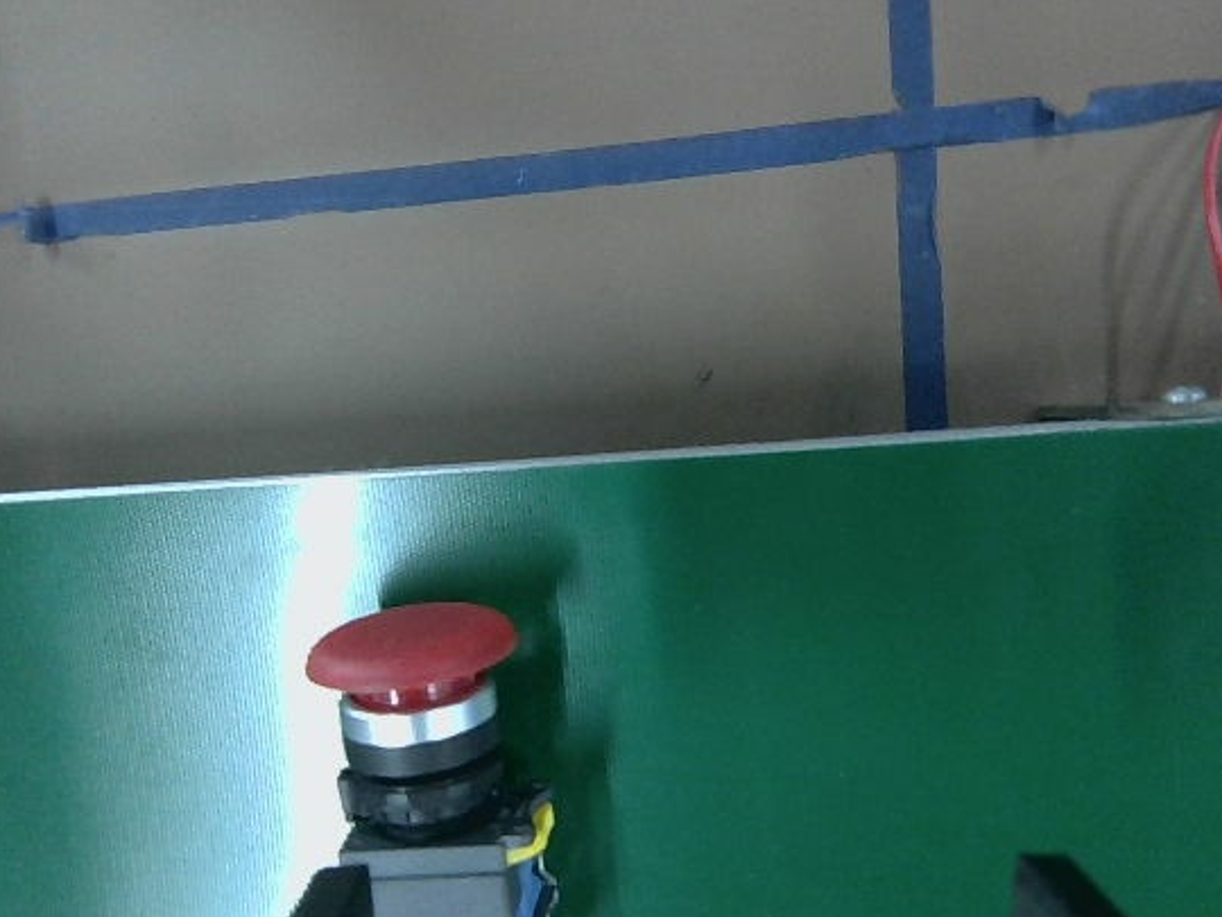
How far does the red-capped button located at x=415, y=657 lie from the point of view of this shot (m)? 0.192 m
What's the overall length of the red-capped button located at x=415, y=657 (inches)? 1.5 in
